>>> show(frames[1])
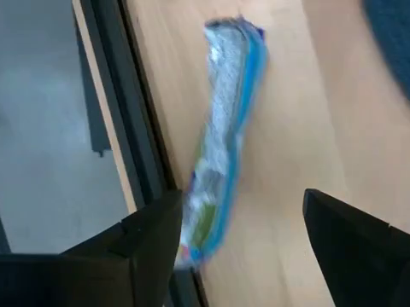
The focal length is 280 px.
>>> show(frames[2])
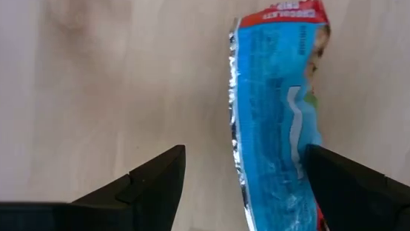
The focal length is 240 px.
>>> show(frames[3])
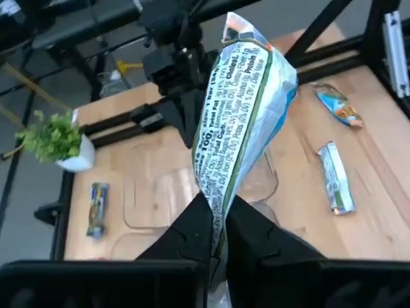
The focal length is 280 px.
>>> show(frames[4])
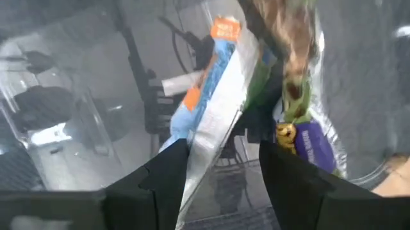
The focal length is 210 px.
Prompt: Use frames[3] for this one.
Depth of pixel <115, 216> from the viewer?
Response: 589mm

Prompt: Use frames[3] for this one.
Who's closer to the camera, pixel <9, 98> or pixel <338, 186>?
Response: Pixel <338, 186>

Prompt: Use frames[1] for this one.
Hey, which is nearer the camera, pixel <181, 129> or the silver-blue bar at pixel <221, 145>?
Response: The silver-blue bar at pixel <221, 145>

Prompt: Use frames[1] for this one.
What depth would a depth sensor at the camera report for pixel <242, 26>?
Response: 139mm

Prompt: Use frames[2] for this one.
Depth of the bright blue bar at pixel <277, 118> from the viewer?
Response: 88mm

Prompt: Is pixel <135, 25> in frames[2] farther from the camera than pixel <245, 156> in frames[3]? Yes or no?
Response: Yes

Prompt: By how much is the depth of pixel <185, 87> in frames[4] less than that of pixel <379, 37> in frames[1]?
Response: 22mm

